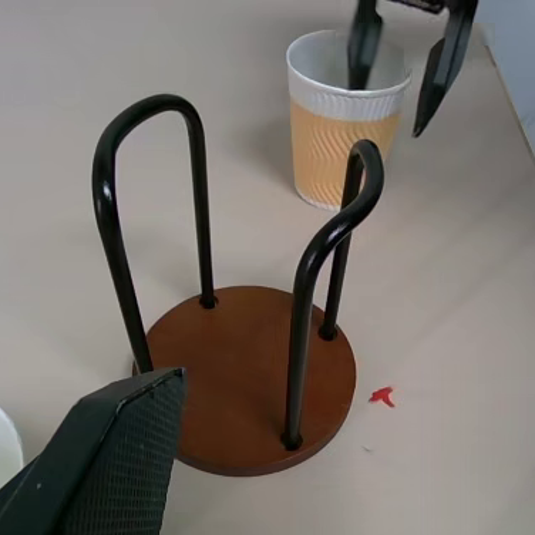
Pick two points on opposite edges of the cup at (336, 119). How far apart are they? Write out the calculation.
Physical size: about 6.0 cm
Edge pixels: (290, 122), (398, 116)
Size in pixels = sqrt((398 - 290)^2 + (122 - 116)^2) = 108 px
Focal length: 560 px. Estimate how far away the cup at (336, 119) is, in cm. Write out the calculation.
Depth = focal length * physical size / size in pixels = 560 * 6.0 / 108 = 31.1 cm
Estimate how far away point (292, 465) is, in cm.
24.9
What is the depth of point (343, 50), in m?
0.32
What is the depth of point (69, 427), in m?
0.07
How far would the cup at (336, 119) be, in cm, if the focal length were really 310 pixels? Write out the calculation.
Depth = focal length * physical size / size in pixels = 310 * 6.0 / 108 = 17.2 cm
